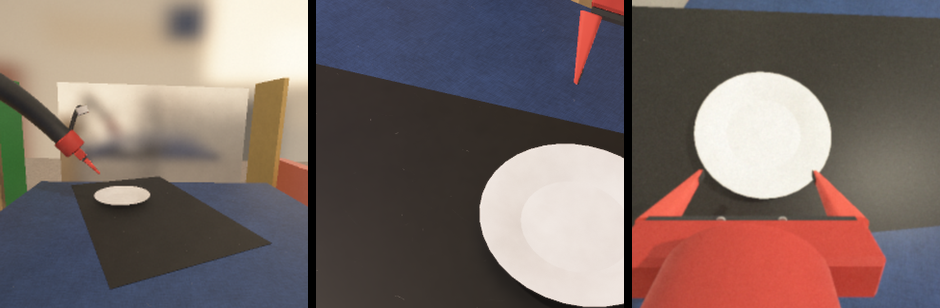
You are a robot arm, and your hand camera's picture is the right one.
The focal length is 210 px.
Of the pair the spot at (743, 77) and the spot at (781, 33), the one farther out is the spot at (781, 33).
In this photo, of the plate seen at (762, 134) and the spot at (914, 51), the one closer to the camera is the plate seen at (762, 134).
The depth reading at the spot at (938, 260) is 30 centimeters.
